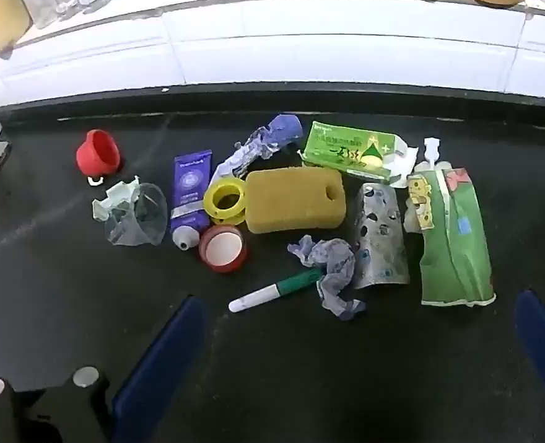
which nearer the spot at 140,12 vs the spot at 73,164 = The spot at 140,12
depth at the spot at 248,70 = 19.2 inches
farther from camera (the spot at 332,103 vs the spot at 273,294) = The spot at 332,103
the spot at 206,15 distance to camera = 16.6 inches
depth to the spot at 163,399 = 3.6 inches
real distance the spot at 248,70 to the spot at 73,164 = 12.7 inches
